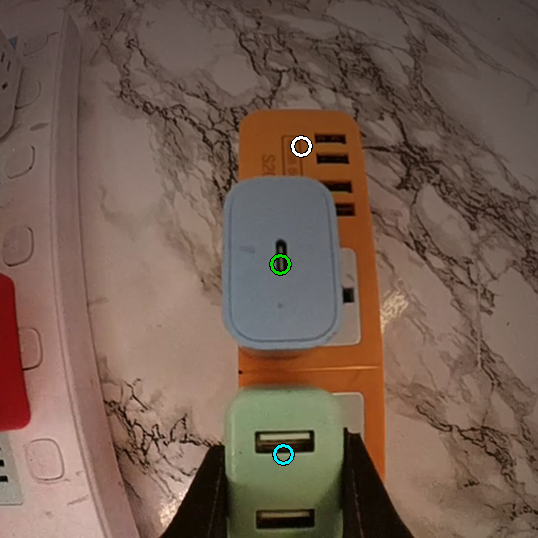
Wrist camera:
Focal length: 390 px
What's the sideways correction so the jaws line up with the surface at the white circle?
1.2 cm right
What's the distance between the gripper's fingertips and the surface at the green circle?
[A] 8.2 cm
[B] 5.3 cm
B
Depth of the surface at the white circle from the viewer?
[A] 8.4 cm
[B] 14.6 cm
B
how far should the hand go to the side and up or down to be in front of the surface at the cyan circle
0.2 cm right, 1.9 cm up
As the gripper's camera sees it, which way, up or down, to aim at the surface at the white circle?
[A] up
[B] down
A
